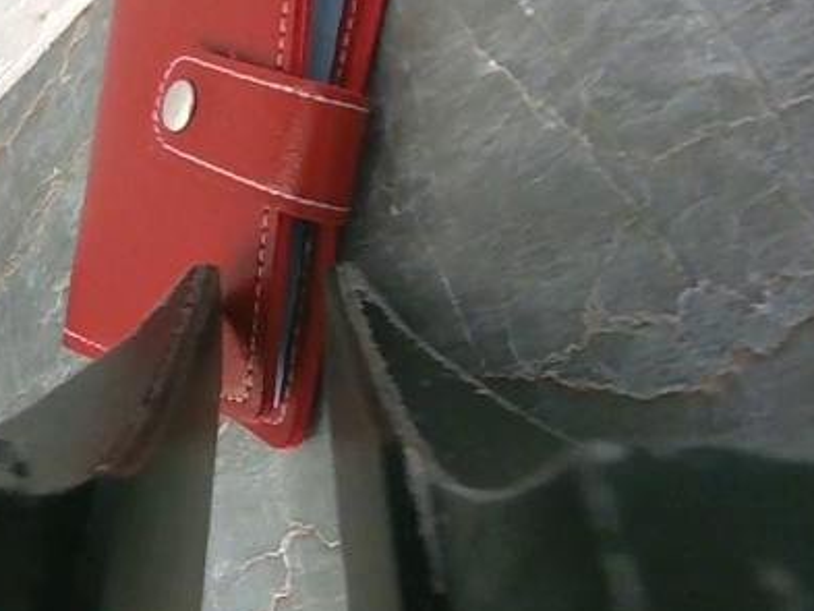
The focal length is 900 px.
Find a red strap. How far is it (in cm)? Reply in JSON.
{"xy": [270, 135], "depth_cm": 15.1}
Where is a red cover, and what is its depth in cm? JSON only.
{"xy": [197, 191], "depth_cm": 16.6}
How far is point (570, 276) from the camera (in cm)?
12.0
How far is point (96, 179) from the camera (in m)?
0.195
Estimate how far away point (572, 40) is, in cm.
12.4
